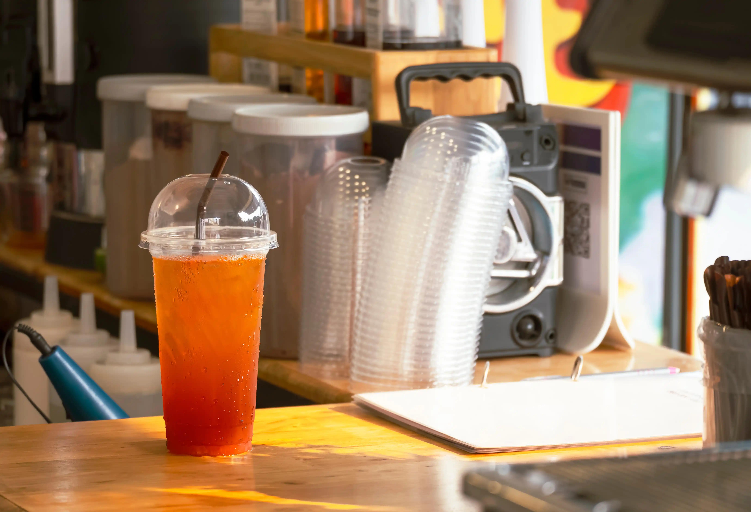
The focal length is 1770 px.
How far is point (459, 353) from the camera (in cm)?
146.5
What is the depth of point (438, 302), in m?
1.448
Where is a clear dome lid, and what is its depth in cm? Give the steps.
Pixel: (215, 220)
Opposite edges: (149, 219), (267, 217)
Apparent size = sqrt((267 - 149)**2 + (219 - 217)**2) = 118 px
Real size ~ 8.5 cm
Depth = focal length * real size / apparent size = 1770 * 8.5 / 118 = 127.5 cm
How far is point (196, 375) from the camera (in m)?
1.248
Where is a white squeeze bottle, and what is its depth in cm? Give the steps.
Pixel: (31, 356)
Opposite edges: (22, 423), (56, 277)
Apparent size = sqrt((56 - 22)**2 + (423 - 277)**2) = 150 px
Real size ~ 14.9 cm
Depth = focal length * real size / apparent size = 1770 * 14.9 / 150 = 175.8 cm
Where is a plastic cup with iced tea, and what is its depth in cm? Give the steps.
Pixel: (209, 310)
Opposite edges: (207, 174), (209, 454)
Apparent size = sqrt((209 - 207)**2 + (454 - 174)**2) = 280 px
Real size ~ 19.7 cm
Depth = focal length * real size / apparent size = 1770 * 19.7 / 280 = 124.5 cm
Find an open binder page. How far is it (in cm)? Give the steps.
Pixel: (549, 412)
Opposite edges: (357, 403), (702, 409)
Apparent size = sqrt((702 - 357)**2 + (409 - 403)**2) = 345 px
Real size ~ 26.2 cm
Depth = focal length * real size / apparent size = 1770 * 26.2 / 345 = 134.4 cm
